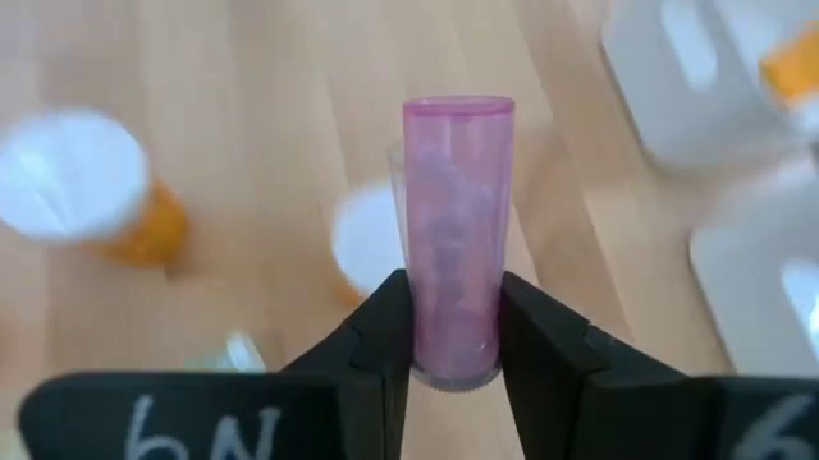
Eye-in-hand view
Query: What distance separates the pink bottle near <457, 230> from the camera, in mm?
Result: around 87 mm
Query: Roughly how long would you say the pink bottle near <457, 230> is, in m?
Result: around 0.064 m
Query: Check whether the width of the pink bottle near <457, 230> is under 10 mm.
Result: nope
